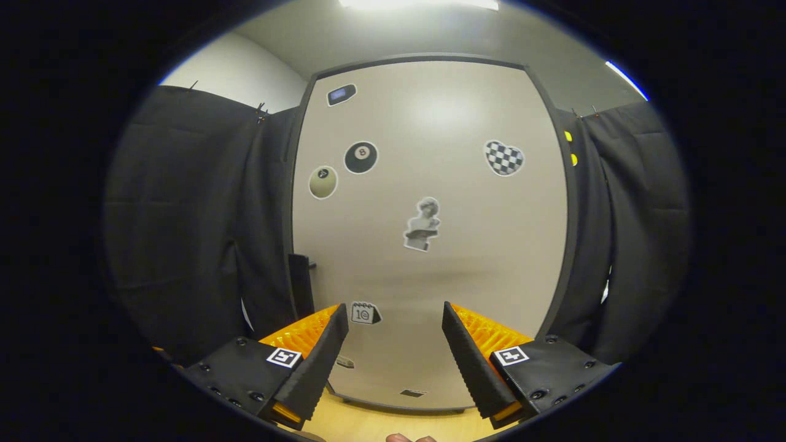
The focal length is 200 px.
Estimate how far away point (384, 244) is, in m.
0.225
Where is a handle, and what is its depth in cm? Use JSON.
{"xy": [300, 286], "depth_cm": 21.3}
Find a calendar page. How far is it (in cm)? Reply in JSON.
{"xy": [364, 312], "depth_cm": 23.7}
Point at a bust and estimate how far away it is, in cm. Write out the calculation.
Position in the image: (423, 224)
Edge pixels: (409, 219), (438, 229)
Size in the image = √((438 - 409)² + (229 - 219)²) = 31 px
Actual size ≈ 3.4 cm
Depth = focal length × actual size / size in the image = 200 × 3.4 / 31 = 21.9 cm
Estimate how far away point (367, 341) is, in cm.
24.2
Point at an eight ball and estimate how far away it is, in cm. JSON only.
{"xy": [360, 157], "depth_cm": 22.9}
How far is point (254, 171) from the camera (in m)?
0.715
